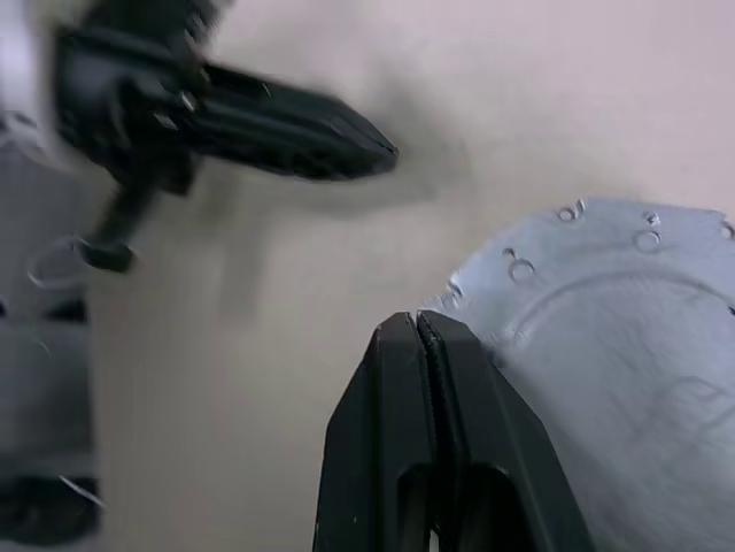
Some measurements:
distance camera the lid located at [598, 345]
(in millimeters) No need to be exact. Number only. 87
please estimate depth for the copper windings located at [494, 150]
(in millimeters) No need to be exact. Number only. No copper windings visible
